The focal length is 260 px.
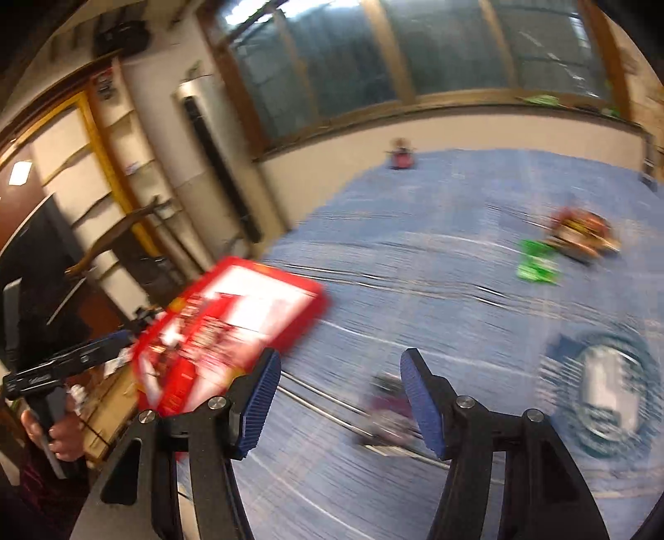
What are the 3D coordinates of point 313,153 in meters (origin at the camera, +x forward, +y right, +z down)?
(1.655, -0.183, -0.948)

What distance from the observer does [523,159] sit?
1.231ft

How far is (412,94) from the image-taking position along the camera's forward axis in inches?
44.45

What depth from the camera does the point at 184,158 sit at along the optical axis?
160.8 centimetres

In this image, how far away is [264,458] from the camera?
0.173 metres

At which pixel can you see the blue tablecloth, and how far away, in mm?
[415,270], 295 mm

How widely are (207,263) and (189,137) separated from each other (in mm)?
1099

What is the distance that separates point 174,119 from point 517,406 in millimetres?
2416

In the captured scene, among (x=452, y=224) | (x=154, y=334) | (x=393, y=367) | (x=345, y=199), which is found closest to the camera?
(x=393, y=367)

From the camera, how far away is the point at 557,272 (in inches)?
8.04

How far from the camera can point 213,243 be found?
204.3 centimetres

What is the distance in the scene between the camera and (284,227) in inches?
93.07

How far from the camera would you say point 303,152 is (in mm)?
1691

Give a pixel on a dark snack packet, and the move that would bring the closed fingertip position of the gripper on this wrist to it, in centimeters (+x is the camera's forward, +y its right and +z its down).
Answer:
[388,408], offset (5.3, 3.8, 6.1)

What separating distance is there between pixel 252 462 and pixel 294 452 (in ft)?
0.132

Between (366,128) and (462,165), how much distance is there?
113.2 cm

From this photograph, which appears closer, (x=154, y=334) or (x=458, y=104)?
(x=154, y=334)

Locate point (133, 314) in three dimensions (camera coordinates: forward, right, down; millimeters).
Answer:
(1501, -1589, 226)

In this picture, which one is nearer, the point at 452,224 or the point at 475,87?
the point at 452,224
